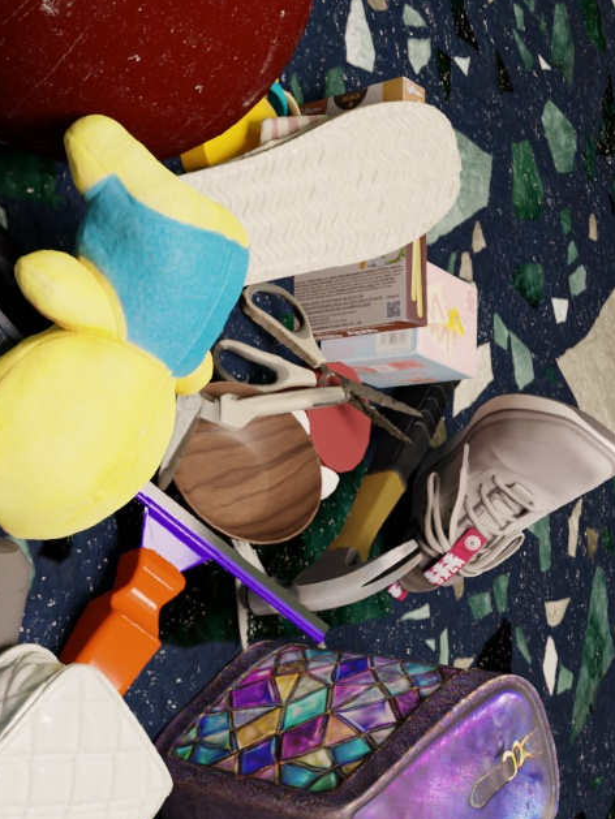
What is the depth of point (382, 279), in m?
0.907
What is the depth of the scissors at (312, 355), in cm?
86.9
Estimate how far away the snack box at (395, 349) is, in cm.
96.4
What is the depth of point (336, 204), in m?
0.807
